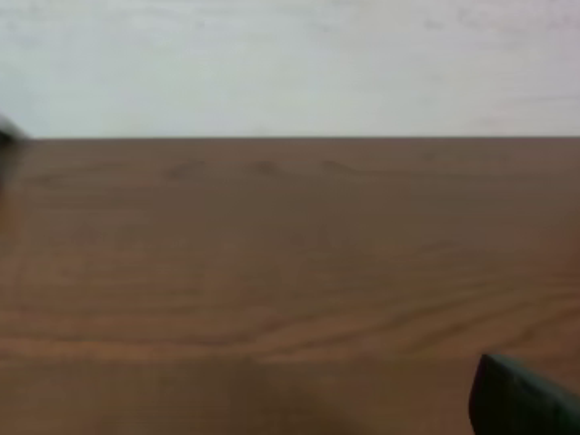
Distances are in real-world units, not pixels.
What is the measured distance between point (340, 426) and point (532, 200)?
1.129ft

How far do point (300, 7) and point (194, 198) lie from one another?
0.776ft

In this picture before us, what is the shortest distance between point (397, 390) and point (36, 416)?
20.4 cm

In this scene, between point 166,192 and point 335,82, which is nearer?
point 166,192

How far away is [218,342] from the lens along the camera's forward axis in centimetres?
33.0

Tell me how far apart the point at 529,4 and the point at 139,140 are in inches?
17.59

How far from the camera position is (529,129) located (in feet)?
2.24

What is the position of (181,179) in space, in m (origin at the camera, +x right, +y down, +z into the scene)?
(-0.110, -0.038, 0.514)

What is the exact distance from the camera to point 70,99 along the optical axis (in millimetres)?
553

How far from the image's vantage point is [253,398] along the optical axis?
0.972ft

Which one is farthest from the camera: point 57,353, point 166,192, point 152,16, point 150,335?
point 152,16

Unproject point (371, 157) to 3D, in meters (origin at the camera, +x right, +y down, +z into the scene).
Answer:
(0.086, -0.066, 0.600)

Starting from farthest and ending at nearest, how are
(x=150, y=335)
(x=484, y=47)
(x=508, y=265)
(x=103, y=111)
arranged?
1. (x=484, y=47)
2. (x=103, y=111)
3. (x=508, y=265)
4. (x=150, y=335)

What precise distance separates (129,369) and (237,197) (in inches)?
8.91

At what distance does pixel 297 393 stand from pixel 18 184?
348 mm

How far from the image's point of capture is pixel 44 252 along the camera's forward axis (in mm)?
391

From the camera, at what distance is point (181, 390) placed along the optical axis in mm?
295

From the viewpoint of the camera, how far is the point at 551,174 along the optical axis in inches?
23.37

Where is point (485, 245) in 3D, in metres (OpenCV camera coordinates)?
(0.157, 0.023, 0.462)

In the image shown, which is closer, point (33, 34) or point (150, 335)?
point (150, 335)

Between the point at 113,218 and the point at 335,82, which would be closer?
the point at 113,218

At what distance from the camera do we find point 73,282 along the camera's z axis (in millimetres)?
363

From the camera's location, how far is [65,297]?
35.0 cm
